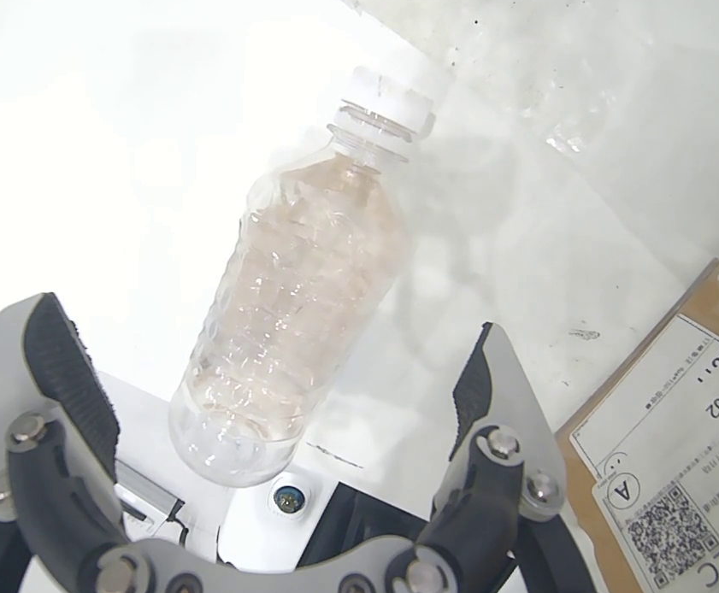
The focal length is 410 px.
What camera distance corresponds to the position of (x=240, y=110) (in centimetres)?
17.6

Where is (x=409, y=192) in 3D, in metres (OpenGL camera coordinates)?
(0.022, 0.045, -0.188)

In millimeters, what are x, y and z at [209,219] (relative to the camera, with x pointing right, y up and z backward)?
(-74, 39, -196)

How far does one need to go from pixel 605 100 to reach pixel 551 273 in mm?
71

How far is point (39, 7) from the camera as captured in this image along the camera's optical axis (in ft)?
0.520

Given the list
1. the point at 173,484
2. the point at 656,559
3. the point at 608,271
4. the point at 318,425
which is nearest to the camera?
the point at 656,559

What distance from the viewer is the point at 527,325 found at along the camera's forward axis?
0.210 m

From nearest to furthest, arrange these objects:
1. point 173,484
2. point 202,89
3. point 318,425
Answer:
1. point 202,89
2. point 318,425
3. point 173,484

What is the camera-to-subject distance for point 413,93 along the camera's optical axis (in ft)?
0.566

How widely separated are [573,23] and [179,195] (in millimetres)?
176

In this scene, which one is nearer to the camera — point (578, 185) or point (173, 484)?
point (578, 185)

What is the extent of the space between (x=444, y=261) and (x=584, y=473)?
0.113 meters

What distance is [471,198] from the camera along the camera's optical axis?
0.188m

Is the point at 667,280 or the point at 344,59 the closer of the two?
the point at 344,59

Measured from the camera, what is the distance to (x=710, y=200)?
18.5 centimetres

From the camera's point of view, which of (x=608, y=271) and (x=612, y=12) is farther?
(x=608, y=271)

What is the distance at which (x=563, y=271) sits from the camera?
0.653 feet

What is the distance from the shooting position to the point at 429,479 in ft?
0.825

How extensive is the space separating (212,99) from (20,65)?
103 mm

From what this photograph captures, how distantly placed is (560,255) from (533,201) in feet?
0.092

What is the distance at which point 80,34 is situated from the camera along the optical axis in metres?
0.163

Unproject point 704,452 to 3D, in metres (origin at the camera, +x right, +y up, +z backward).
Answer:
(0.117, -0.053, -0.153)

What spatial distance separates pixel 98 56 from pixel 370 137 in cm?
13.1
